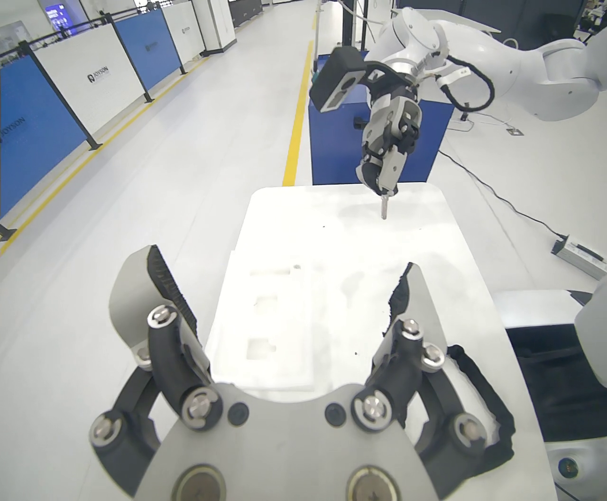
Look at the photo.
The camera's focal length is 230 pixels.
Input: Please tell me the depth of the point at (205, 107) as seen from the camera. (Unit: feet) Roughly is fine.
Output: The point at (205, 107) sits about 10 feet away.
Input: Between the point at (75, 434) and the point at (137, 237), how far is it (feet)? Roughly is fine.
Output: It's about 4 feet.
Input: How far is the point at (205, 107) to the point at (92, 264) (feet)? Roughly is fine.
Output: Looks like 8 feet.
Input: Compare the depth of the point at (92, 264) and the point at (353, 95). Which is farther?
Output: The point at (92, 264) is farther.
Input: Let me know the depth of the point at (75, 434). (Unit: feet) Roughly is fine.
Output: About 3 feet from the camera.
